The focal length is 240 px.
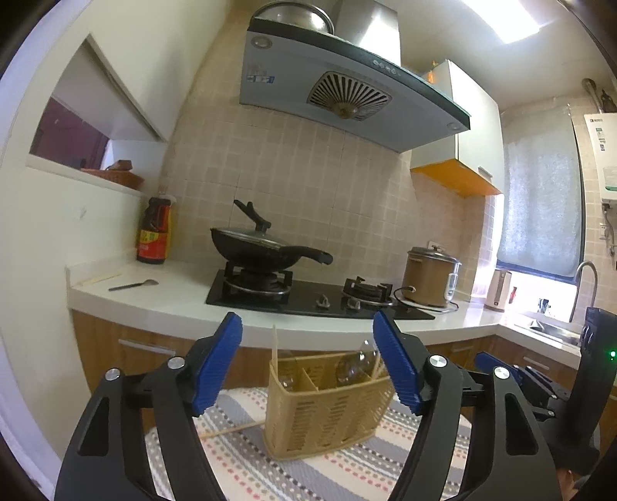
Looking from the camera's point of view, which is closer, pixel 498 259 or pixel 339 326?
pixel 339 326

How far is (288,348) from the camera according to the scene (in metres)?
0.47

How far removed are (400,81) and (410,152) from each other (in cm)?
67.0

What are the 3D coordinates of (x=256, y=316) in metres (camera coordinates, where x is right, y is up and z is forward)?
(-0.116, -0.135, 0.504)

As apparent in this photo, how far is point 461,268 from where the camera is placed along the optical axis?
1335mm

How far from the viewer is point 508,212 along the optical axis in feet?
3.89

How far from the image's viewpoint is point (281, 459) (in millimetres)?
234

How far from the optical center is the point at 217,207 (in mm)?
947

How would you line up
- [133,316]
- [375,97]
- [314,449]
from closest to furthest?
[314,449], [133,316], [375,97]

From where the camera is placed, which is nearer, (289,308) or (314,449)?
(314,449)

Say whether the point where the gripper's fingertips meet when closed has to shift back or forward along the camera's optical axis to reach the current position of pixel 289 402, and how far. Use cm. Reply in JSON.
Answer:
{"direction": "forward", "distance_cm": 8.7}

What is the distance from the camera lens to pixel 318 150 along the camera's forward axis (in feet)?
3.42

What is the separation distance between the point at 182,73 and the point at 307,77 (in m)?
0.52

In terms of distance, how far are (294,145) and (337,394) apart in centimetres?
102.4

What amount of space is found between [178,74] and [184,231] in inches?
26.44

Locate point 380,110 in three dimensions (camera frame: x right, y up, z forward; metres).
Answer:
(0.311, 0.625, 0.855)

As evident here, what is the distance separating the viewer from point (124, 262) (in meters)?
0.61

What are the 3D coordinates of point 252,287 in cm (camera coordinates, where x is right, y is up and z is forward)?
(-16.9, -9.5, 69.0)

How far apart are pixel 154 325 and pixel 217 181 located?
716mm

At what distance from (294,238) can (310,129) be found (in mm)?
530

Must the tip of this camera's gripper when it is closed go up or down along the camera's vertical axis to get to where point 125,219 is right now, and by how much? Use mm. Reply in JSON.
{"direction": "up", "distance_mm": 151}

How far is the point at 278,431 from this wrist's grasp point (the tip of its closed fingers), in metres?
0.21

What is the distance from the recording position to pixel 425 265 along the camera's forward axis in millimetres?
944

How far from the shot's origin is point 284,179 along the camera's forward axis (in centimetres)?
101.8

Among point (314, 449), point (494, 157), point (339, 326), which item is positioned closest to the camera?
point (314, 449)

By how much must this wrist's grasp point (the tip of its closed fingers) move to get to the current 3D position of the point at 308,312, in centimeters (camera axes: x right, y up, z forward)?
(0.0, -10.8, 45.3)

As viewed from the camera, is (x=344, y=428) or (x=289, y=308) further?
(x=289, y=308)
